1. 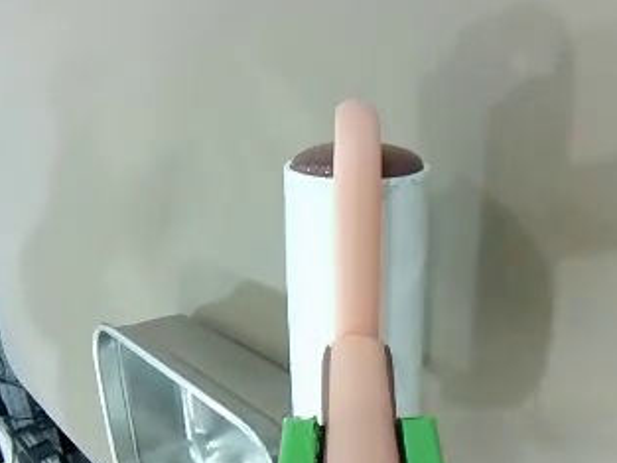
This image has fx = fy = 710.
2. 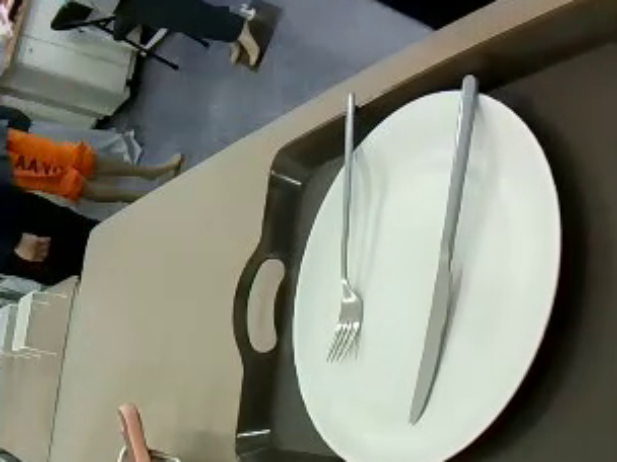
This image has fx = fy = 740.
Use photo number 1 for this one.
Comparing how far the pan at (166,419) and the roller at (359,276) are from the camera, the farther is the pan.
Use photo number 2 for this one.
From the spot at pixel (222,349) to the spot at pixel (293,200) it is 0.180m.
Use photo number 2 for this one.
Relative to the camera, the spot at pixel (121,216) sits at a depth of 1.151m.
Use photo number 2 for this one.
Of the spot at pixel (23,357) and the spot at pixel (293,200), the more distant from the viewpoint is the spot at pixel (23,357).
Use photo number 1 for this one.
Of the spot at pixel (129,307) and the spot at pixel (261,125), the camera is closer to the spot at pixel (261,125).
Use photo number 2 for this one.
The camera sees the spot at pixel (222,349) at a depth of 0.739m.
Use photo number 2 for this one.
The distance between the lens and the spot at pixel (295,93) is 2.631m.
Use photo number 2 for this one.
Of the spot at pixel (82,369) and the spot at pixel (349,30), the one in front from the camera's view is the spot at pixel (82,369).
